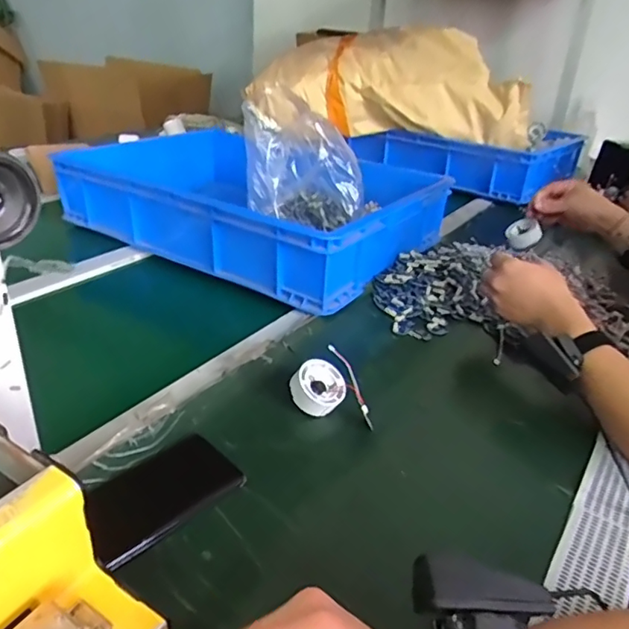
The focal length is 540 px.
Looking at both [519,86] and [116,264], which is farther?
[519,86]

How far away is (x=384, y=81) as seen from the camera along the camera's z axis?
1290 millimetres

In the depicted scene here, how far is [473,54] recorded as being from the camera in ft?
4.298

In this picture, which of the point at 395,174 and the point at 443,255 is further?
the point at 395,174

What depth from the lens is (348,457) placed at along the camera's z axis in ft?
1.683

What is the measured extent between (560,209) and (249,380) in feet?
2.027

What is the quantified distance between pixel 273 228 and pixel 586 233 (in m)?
0.594

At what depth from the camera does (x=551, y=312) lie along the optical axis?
634 millimetres

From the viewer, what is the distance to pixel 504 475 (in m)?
0.551

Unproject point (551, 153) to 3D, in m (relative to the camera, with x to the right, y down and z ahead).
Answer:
(0.607, -0.411, 1.381)

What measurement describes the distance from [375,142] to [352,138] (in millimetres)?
60

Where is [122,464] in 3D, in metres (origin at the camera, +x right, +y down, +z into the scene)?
(-0.169, 0.132, 0.475)

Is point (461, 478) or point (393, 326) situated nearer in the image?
point (461, 478)

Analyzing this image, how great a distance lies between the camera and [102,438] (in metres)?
0.490

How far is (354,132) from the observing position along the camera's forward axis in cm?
138.3

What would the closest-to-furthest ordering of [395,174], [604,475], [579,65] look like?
[604,475], [395,174], [579,65]

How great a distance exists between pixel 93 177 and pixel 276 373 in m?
0.520

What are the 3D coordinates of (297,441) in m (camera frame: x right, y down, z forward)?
(-0.017, 0.126, 0.534)

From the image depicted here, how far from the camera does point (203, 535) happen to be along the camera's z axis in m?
0.423

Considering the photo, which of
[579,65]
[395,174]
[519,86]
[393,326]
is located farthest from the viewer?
[579,65]

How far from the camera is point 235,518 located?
0.438 metres

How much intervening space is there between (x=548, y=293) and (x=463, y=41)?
2.984 ft

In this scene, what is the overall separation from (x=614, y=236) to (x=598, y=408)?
46.0 centimetres
